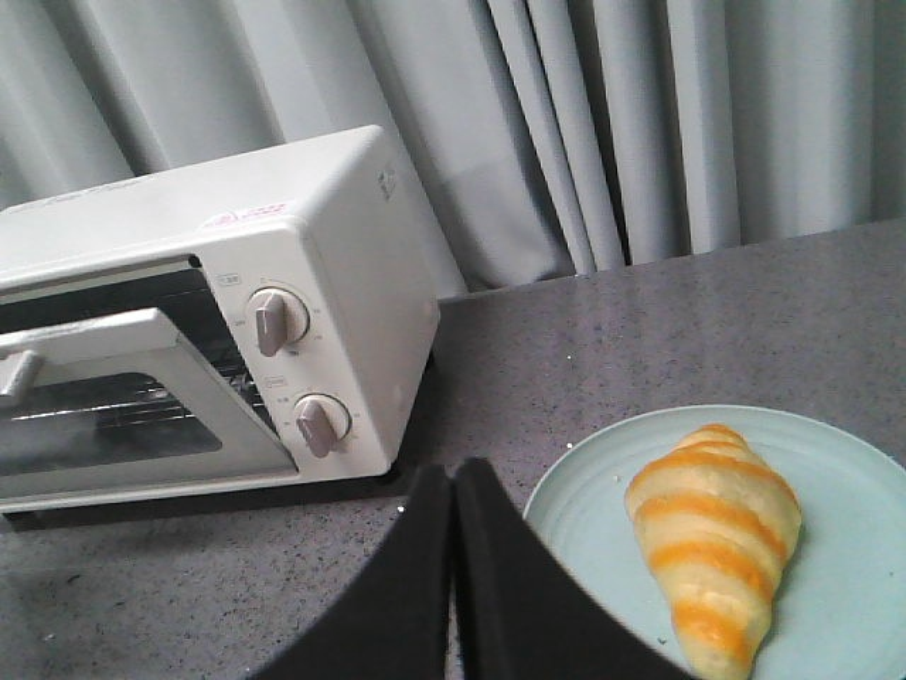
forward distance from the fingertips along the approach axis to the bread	17.9 cm.
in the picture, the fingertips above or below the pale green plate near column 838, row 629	Above.
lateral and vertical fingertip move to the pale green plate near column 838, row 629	Right 17.2 cm and down 16.7 cm.
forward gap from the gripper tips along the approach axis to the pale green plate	14.5 cm.
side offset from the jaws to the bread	Right 12.4 cm.
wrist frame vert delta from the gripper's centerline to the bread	Down 13.1 cm.
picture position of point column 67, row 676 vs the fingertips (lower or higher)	Lower.
